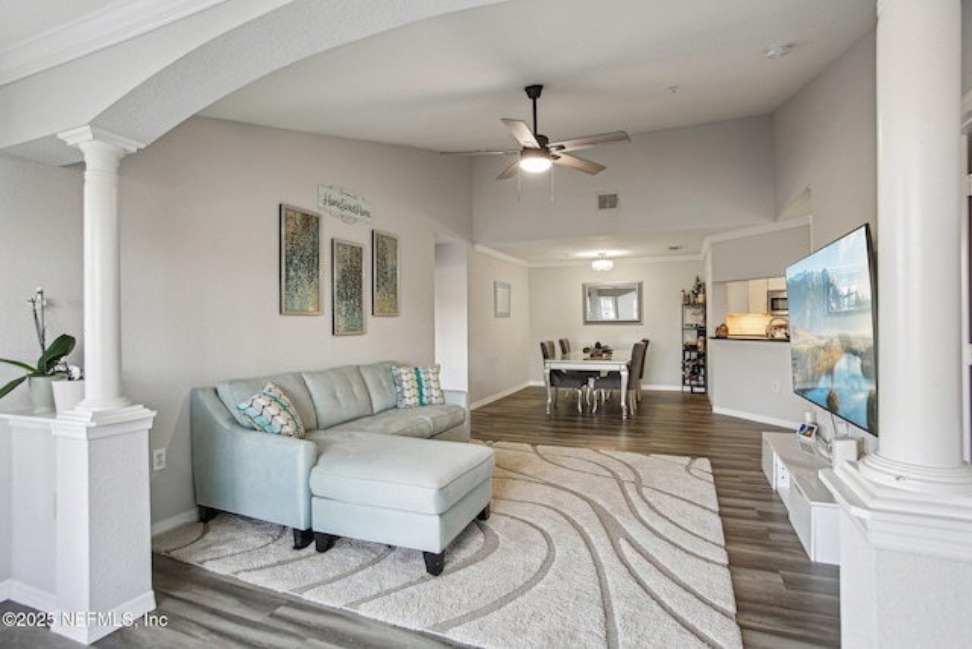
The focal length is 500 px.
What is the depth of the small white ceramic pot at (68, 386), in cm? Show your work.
Edges: (68, 365), (68, 410)
Actual size ≈ 19.7 cm
Size in pixels = 410 − 365 = 45 px
Depth = focal length × actual size / size in pixels = 500 × 19.7 / 45 = 218.9 cm
